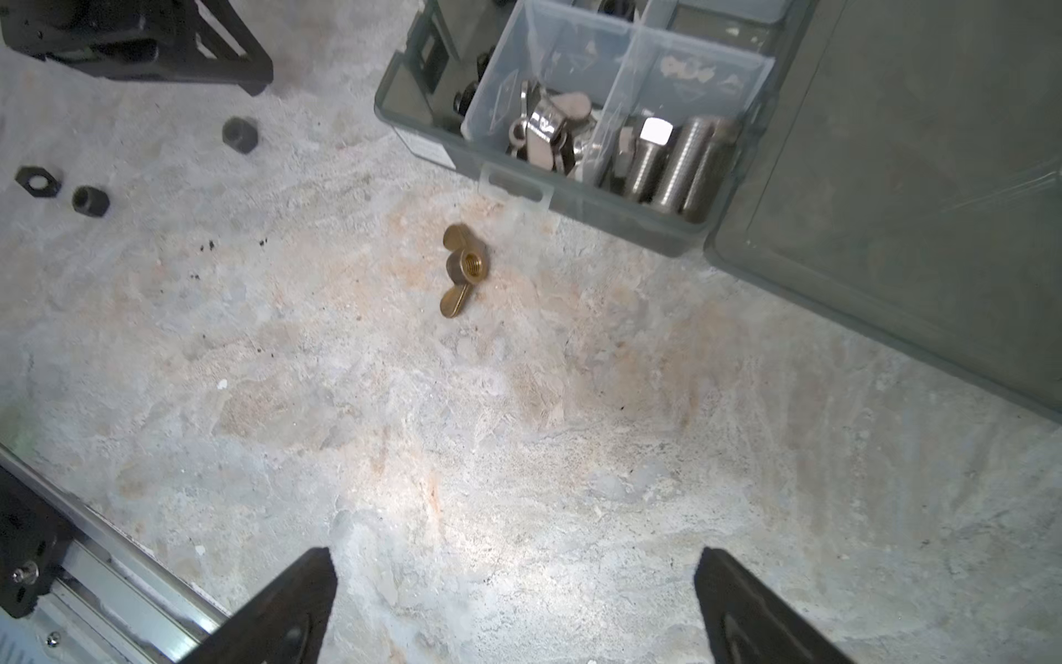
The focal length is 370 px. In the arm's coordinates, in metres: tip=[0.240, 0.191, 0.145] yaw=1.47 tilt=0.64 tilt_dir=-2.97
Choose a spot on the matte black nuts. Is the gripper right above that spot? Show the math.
Matte black nuts: pixel (239, 134)
Going straight down, the gripper lands at: (555, 475)
Gap right in the image: about -0.235 m
Gap up in the image: about 0.235 m
Image right, in the arm's axes = (cos(yaw), sin(yaw)) = (cos(1.47), sin(1.47)) = (0.101, 0.995)
Image up, in the arm's axes = (-sin(yaw), cos(yaw)) = (-0.995, 0.101)
Move = gap right * image right + gap up * image up = -0.235 * (0.101, 0.995) + 0.235 * (-0.995, 0.101) = (-0.258, -0.210) m
New position = tip + move = (0.240, 0.191) + (-0.258, -0.210) = (-0.018, -0.019) m
Length of the move = sqrt((-0.258)^2 + (-0.210)^2) = 0.333 m
Lined up (within 0.02 m)? 0.333 >= 0.02, so no
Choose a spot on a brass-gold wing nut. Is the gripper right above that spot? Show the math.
Brass-gold wing nut: pixel (462, 267)
Going straight down, the gripper lands at: (555, 475)
Gap right in the image: about -0.052 m
Gap up in the image: about 0.117 m
Image right, in the arm's axes = (cos(yaw), sin(yaw)) = (cos(1.47), sin(1.47)) = (0.101, 0.995)
Image up, in the arm's axes = (-sin(yaw), cos(yaw)) = (-0.995, 0.101)
Move = gap right * image right + gap up * image up = -0.052 * (0.101, 0.995) + 0.117 * (-0.995, 0.101) = (-0.122, -0.040) m
New position = tip + move = (0.240, 0.191) + (-0.122, -0.040) = (0.118, 0.151) m
Length of the move = sqrt((-0.122)^2 + (-0.040)^2) = 0.128 m
Lined up (within 0.02 m)? 0.128 >= 0.02, so no
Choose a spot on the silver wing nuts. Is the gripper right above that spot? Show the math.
Silver wing nuts: pixel (549, 129)
Going straight down, the gripper lands at: (555, 475)
Gap right in the image: about 0.004 m
Gap up in the image: about 0.185 m
Image right, in the arm's axes = (cos(yaw), sin(yaw)) = (cos(1.47), sin(1.47)) = (0.101, 0.995)
Image up, in the arm's axes = (-sin(yaw), cos(yaw)) = (-0.995, 0.101)
Move = gap right * image right + gap up * image up = 0.004 * (0.101, 0.995) + 0.185 * (-0.995, 0.101) = (-0.184, 0.023) m
New position = tip + move = (0.240, 0.191) + (-0.184, 0.023) = (0.056, 0.214) m
Length of the move = sqrt((-0.184)^2 + 0.023^2) = 0.185 m
Lined up (within 0.02 m)? 0.185 >= 0.02, so no
